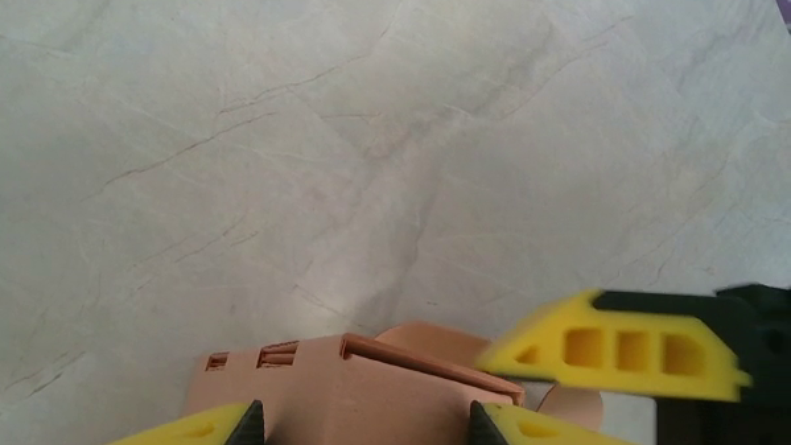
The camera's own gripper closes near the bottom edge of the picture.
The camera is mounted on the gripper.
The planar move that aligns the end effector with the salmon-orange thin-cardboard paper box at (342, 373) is 0.4 cm to the left and 1.5 cm up.
